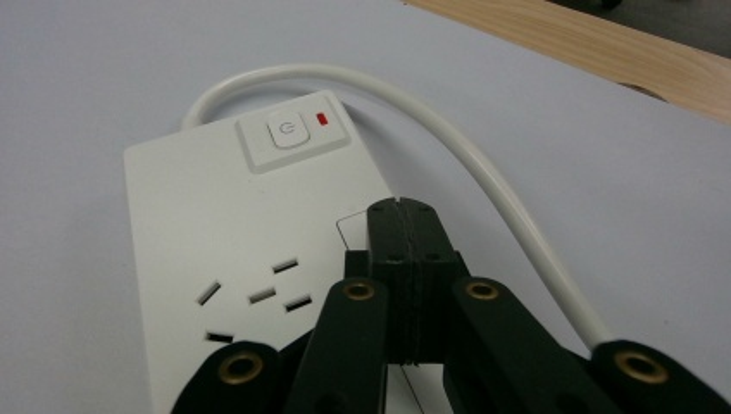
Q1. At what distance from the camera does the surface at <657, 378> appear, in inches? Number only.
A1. 2

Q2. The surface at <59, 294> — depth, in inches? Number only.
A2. 5

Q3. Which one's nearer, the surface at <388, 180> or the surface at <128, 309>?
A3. surface at <128, 309>

